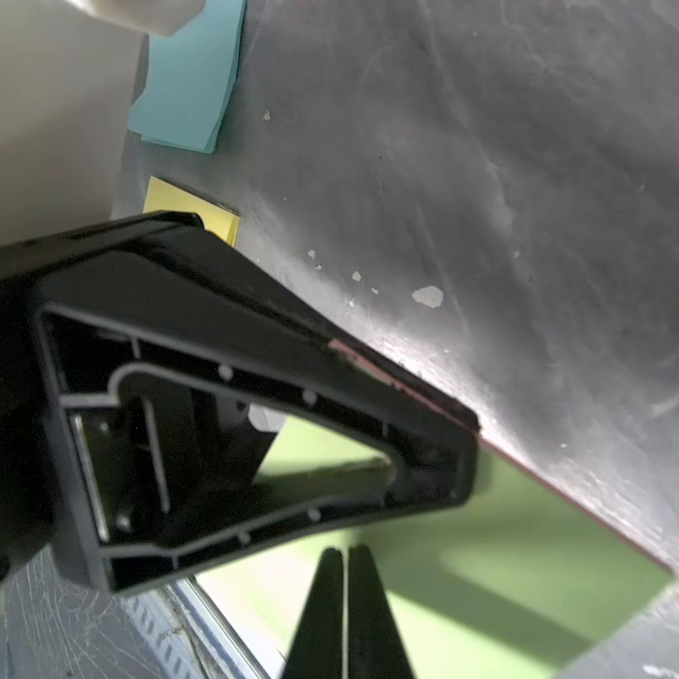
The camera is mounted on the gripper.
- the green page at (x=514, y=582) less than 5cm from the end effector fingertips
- yes
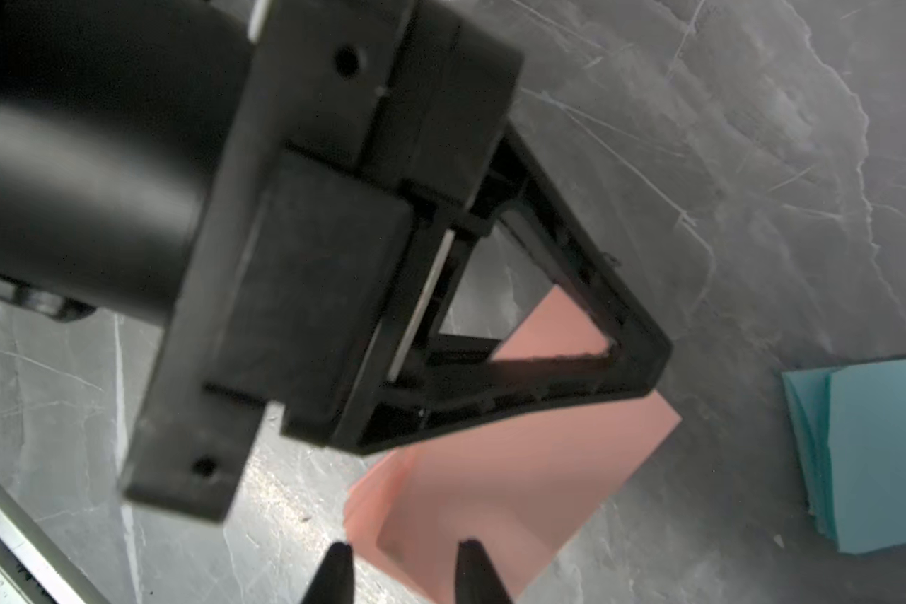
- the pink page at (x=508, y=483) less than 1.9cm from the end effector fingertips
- no
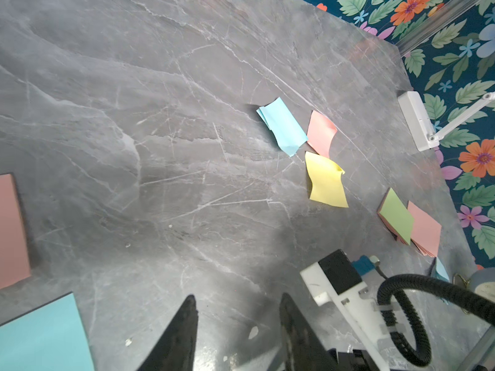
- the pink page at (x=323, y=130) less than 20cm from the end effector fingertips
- no
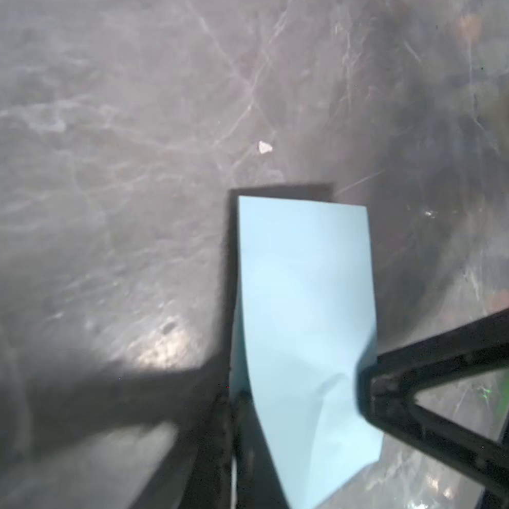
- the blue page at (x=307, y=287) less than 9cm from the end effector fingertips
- yes
